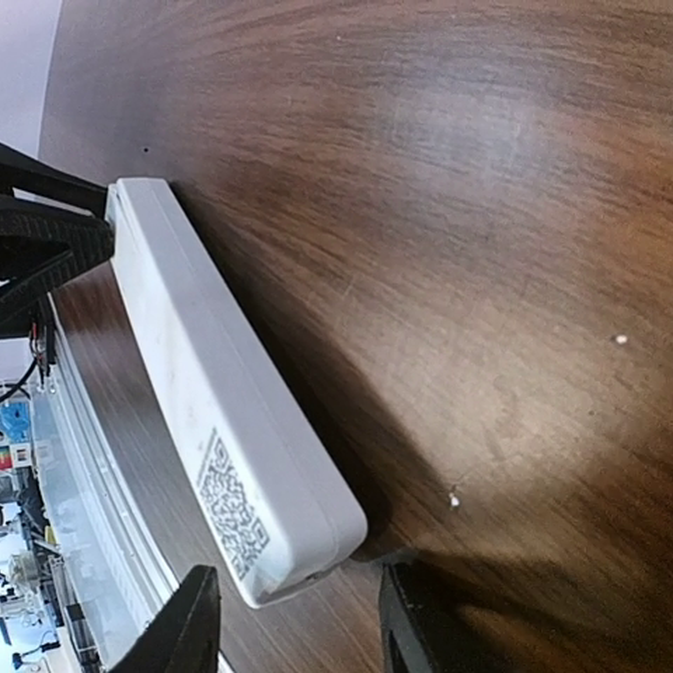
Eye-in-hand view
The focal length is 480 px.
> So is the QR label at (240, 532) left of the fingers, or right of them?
Left.
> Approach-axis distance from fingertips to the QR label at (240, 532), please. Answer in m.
0.007 m.
